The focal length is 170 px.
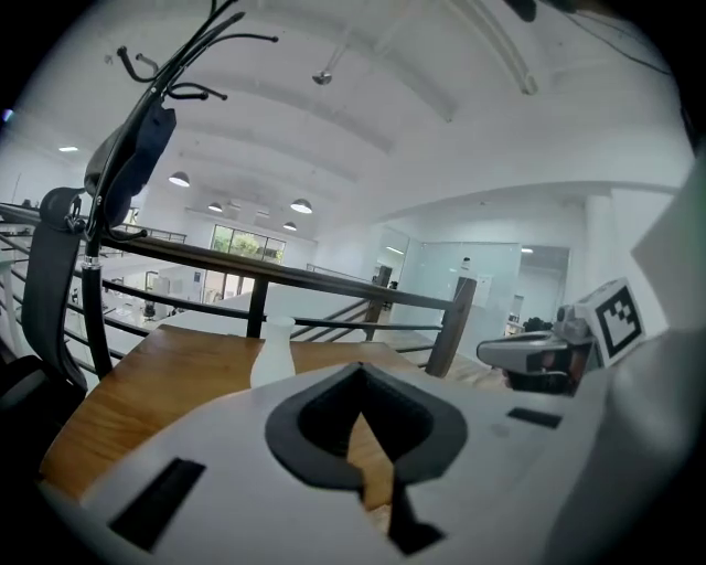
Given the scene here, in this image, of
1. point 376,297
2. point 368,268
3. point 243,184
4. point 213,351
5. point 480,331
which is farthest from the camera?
point 243,184

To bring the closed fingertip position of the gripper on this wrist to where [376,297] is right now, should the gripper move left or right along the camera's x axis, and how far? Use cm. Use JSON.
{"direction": "right", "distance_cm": 12.0}

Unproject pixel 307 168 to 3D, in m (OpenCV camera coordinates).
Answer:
(-1.204, -2.952, 3.754)

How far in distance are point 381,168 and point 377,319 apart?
120.89 inches

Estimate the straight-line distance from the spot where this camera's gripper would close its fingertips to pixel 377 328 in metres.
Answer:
0.905

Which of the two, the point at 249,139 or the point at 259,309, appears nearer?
the point at 259,309

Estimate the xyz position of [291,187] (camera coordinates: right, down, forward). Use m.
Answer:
(-1.943, -2.983, 4.649)

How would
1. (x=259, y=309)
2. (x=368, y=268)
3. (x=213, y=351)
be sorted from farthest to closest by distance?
(x=368, y=268) → (x=259, y=309) → (x=213, y=351)

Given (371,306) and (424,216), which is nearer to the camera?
(371,306)

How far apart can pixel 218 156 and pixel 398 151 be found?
4.709 m

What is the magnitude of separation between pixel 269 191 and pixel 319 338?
17.443ft

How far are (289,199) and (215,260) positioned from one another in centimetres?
588.1

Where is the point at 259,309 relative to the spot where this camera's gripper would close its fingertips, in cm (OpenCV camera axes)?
(-40.6, 6.5, 53.8)

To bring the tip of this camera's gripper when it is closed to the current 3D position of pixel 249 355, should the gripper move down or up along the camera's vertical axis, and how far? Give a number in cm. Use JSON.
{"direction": "down", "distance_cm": 18.4}

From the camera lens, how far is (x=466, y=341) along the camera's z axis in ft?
9.196

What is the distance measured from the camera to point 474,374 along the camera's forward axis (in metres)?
2.030

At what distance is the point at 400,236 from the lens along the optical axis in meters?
4.093

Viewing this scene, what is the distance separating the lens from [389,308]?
4.473m

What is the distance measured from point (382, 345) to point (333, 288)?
0.391 metres

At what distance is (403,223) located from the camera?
3.934m

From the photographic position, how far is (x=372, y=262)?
3652 millimetres

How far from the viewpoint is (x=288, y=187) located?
4.646 metres

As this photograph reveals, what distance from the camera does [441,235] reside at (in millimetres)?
3686

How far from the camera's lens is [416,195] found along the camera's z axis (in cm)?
211.1

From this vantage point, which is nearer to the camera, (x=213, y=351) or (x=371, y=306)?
(x=213, y=351)

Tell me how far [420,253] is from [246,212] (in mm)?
5791

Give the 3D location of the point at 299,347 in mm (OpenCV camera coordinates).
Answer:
(-214, 260, 617)
